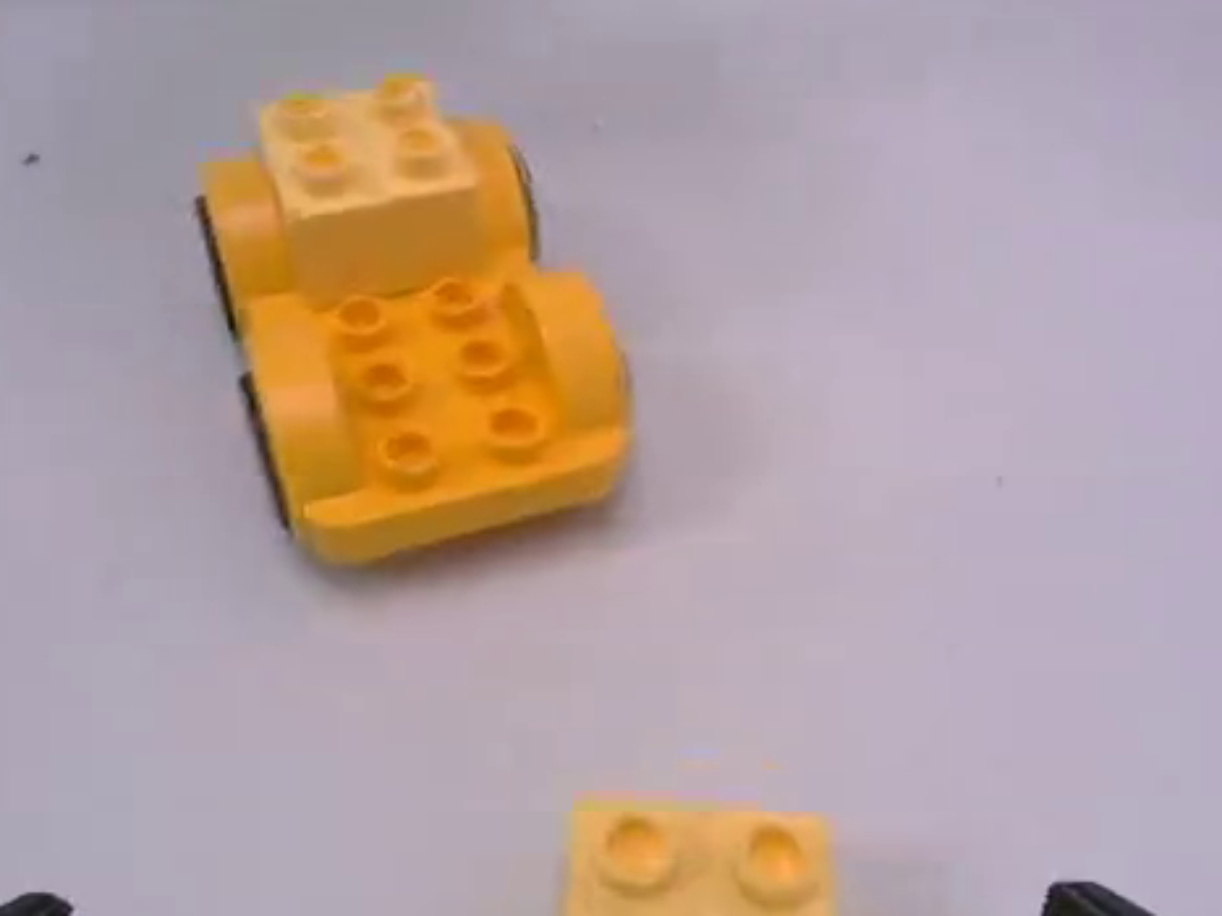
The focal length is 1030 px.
Confirm or deny: the car is wider than 2.3 centimetres. Yes or no?
yes
From where this photo was taken, how far away is the yellow block? Report lengths in centimetres.
17.0
Please estimate how far the car at column 461, row 417 lies from the yellow block at column 367, row 187. Report lengths in centimetres.
4.3
